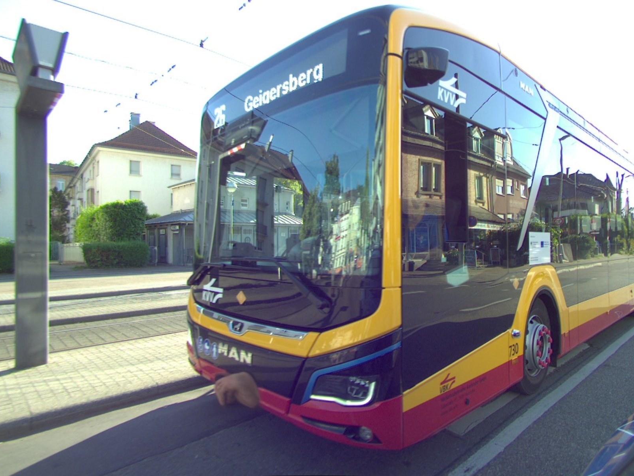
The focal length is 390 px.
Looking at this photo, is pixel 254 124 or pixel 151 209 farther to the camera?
pixel 151 209

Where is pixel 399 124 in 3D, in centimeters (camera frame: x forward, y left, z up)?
(222, -47, 62)

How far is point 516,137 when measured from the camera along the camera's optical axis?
397cm

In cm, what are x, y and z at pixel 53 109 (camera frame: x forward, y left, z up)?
(426, 288, 135)

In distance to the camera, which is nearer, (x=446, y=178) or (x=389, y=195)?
(x=389, y=195)

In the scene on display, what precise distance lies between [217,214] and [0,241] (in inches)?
911

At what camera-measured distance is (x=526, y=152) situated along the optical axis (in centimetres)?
443

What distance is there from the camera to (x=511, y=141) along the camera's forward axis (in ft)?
13.1

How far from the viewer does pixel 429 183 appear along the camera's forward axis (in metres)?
3.58

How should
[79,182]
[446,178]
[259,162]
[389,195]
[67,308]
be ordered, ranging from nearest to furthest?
[389,195]
[259,162]
[446,178]
[67,308]
[79,182]

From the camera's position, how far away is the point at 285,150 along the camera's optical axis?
303cm

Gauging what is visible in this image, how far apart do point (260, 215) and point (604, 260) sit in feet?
15.7

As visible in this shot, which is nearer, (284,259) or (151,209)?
(284,259)

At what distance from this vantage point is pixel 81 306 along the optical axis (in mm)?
8484

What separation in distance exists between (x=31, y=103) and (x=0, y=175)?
72.2 feet

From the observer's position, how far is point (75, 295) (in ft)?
35.5

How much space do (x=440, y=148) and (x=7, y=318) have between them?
8.00 meters

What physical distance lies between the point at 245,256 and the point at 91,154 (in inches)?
1716

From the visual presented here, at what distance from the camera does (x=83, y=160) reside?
43633 millimetres

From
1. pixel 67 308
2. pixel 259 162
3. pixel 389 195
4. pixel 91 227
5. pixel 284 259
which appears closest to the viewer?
pixel 389 195

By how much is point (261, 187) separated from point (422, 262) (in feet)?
7.48

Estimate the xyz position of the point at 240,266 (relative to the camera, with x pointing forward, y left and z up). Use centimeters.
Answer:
(303, 59, -21)

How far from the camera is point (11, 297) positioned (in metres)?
9.96
